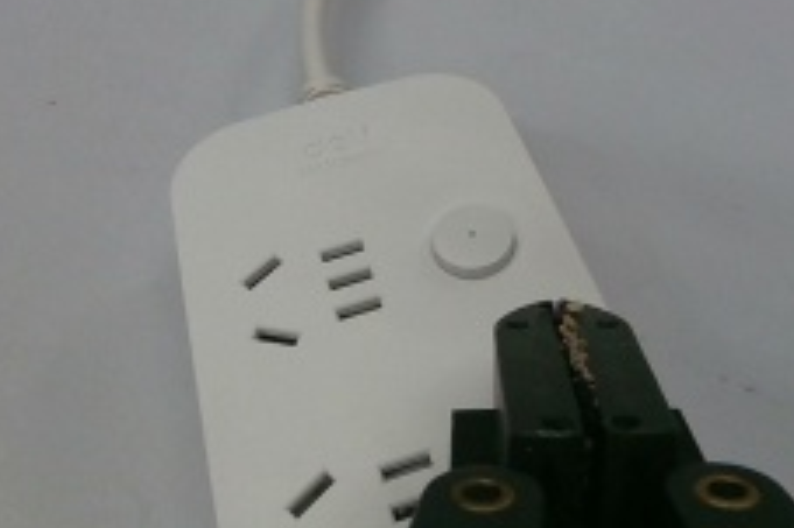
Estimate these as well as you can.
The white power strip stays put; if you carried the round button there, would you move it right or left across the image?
Left.
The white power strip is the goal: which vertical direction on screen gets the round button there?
Down.
